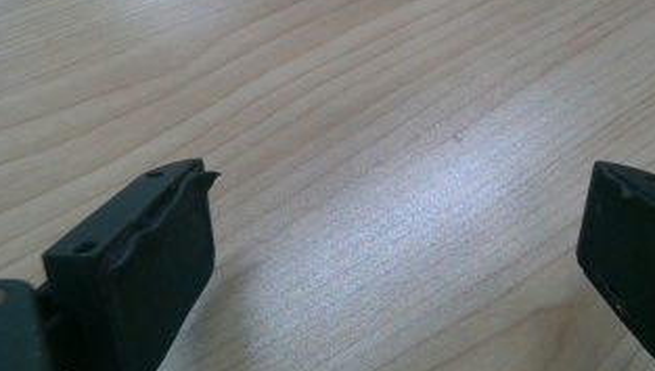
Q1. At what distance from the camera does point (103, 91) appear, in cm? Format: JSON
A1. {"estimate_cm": 14.5}

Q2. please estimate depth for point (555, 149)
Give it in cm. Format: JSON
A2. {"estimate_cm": 13.0}

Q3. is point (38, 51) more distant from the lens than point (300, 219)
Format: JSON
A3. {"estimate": true}

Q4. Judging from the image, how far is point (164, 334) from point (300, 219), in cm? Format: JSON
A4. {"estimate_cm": 4.9}

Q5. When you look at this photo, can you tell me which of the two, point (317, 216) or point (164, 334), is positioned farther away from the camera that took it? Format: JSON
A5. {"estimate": "point (317, 216)"}

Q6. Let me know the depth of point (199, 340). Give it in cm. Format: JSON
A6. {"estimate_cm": 10.6}

